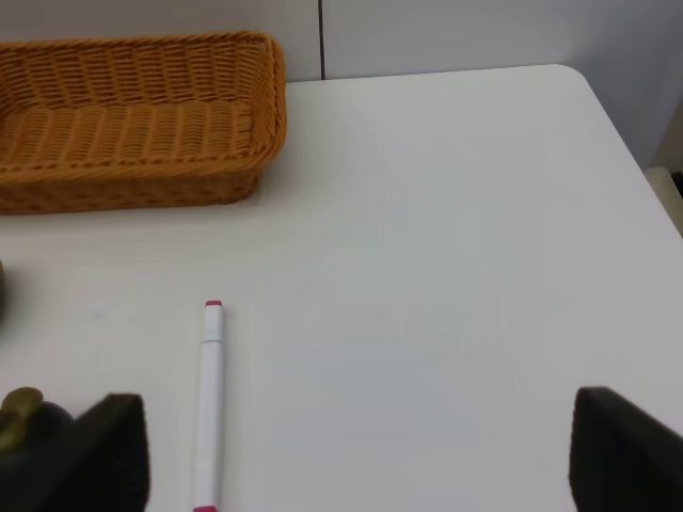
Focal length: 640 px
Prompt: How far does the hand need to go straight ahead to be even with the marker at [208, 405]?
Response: 10 inches

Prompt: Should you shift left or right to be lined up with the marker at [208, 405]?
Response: left

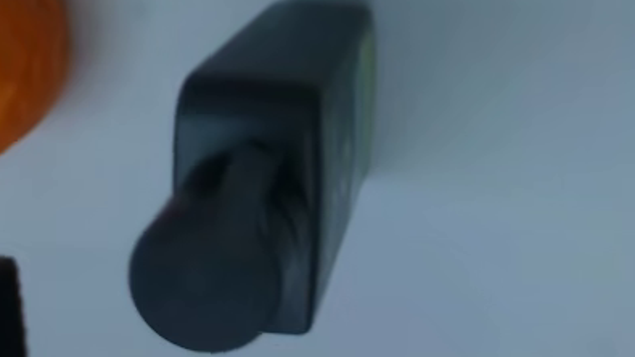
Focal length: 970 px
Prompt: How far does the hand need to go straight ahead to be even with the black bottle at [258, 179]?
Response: 3 inches

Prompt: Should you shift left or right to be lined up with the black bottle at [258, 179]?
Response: left

